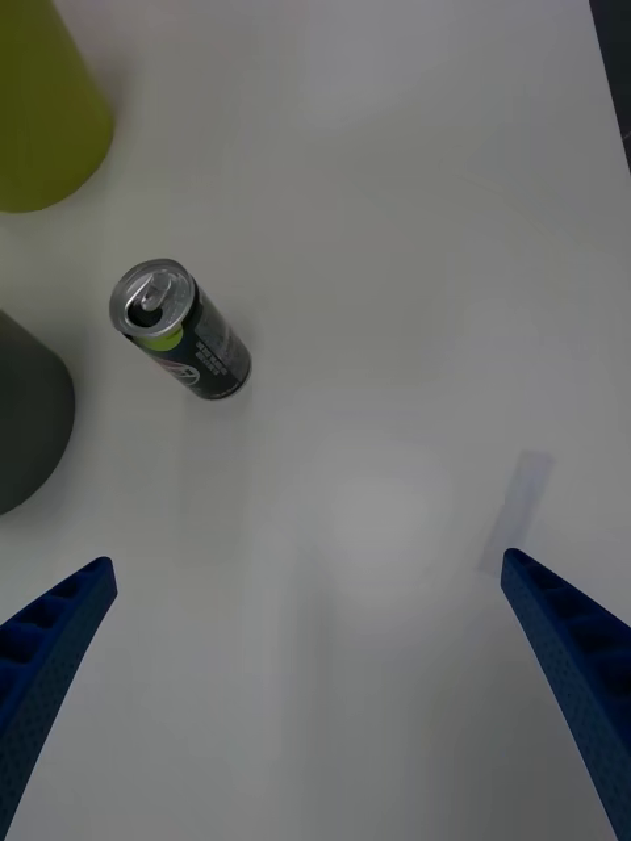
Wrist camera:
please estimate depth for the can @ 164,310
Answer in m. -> 0.292
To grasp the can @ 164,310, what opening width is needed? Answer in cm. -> 4.9
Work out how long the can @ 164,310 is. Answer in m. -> 0.110
